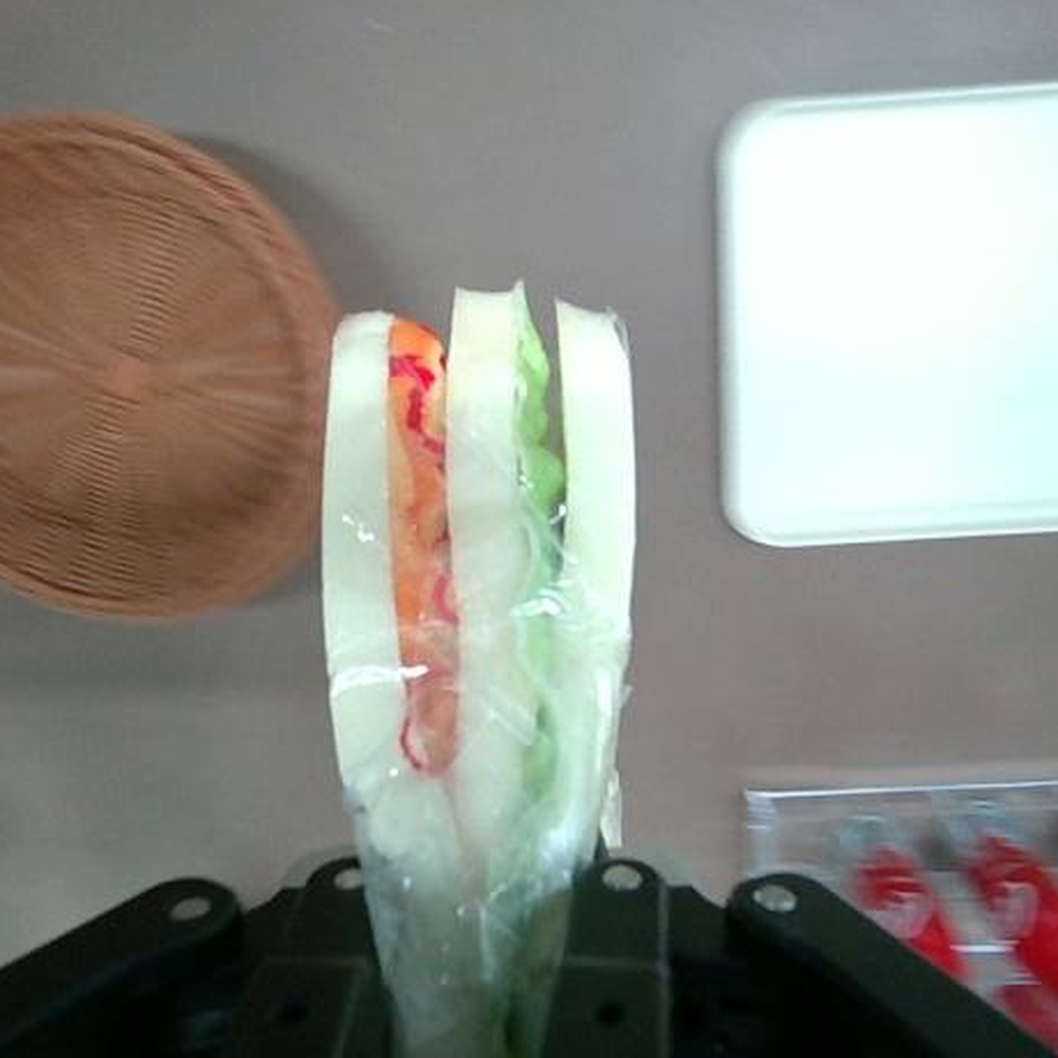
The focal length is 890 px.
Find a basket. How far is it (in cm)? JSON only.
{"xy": [90, 323], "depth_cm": 54.1}
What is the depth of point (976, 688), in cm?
61.1
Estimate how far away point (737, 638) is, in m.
0.605
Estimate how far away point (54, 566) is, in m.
0.558
